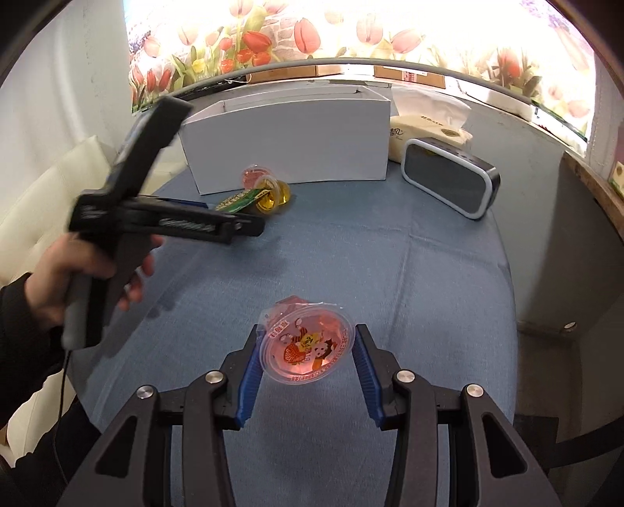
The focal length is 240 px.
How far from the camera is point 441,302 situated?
17.9cm

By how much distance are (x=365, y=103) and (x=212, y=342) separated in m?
0.304

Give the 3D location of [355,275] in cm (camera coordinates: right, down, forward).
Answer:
(4.2, 0.6, 20.7)

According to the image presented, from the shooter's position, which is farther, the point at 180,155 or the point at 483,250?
the point at 180,155

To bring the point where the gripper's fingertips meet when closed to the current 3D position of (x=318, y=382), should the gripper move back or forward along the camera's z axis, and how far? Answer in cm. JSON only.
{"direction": "forward", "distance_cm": 2.0}

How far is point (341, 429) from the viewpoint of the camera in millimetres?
126

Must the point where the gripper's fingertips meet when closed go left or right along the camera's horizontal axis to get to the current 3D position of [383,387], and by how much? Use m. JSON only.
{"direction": "right", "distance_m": 0.024}

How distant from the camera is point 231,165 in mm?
301

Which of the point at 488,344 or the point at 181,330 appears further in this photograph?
the point at 181,330

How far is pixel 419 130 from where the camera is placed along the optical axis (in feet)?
0.940

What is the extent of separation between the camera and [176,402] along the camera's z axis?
66 millimetres

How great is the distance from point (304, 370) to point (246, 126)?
28.7cm

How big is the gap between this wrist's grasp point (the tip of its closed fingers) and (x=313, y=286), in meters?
0.078

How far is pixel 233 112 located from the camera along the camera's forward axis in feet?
0.798

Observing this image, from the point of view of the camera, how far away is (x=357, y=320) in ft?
0.584

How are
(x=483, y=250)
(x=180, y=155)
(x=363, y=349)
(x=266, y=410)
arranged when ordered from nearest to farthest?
(x=363, y=349)
(x=266, y=410)
(x=483, y=250)
(x=180, y=155)

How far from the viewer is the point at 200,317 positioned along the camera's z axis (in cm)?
19.0

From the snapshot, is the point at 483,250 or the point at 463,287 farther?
the point at 483,250

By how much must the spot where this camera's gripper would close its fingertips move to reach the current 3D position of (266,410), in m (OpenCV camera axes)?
(-0.029, 0.057, 0.009)

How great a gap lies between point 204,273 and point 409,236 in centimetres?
21.3

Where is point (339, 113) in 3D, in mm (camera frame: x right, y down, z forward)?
(39, -191, 247)

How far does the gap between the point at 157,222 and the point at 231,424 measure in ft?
0.415

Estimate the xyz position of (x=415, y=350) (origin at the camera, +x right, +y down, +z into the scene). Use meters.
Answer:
(0.078, 0.060, 0.156)

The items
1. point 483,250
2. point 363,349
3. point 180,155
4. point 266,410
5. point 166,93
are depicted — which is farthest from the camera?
point 180,155

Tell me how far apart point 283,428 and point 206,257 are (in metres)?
0.185

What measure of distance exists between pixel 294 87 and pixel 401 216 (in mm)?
478

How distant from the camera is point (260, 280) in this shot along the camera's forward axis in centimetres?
21.4
